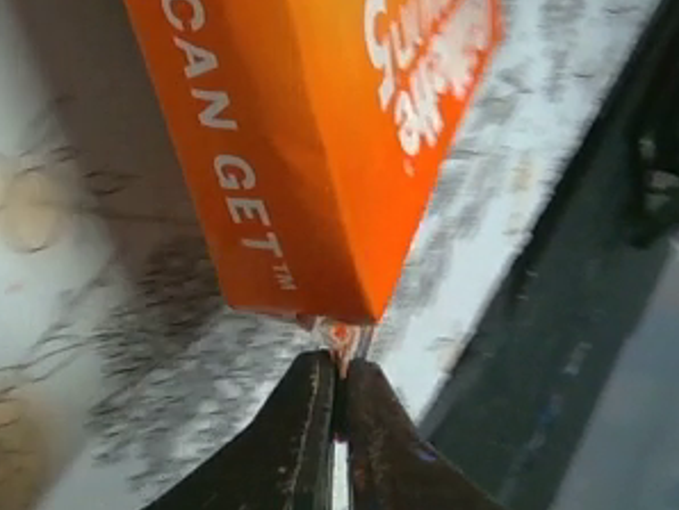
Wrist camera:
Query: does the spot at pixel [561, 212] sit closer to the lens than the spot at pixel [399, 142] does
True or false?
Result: False.
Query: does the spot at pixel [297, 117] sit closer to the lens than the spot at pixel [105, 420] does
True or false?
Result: True.
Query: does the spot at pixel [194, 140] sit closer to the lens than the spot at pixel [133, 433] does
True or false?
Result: True.
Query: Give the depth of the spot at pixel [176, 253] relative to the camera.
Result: 6.3 in.
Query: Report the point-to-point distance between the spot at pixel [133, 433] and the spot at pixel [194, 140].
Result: 2.6 in.
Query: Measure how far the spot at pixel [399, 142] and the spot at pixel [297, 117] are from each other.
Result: 1.2 in.
